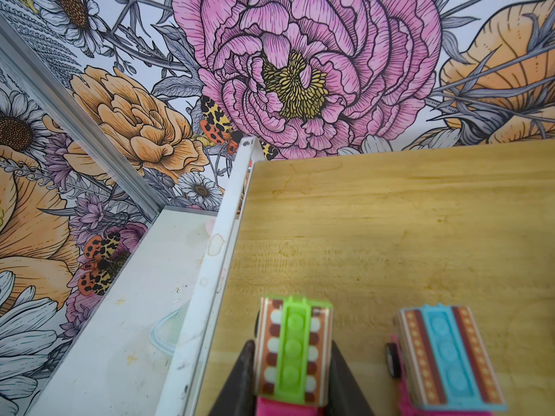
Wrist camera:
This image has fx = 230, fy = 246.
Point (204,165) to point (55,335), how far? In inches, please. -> 18.9 inches.
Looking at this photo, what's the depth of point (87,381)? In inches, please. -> 18.0 inches.
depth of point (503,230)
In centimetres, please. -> 12.4 centimetres.
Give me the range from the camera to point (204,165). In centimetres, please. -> 54.8 centimetres.
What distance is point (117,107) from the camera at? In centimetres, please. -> 49.4 centimetres.
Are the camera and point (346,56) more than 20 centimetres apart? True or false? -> True.
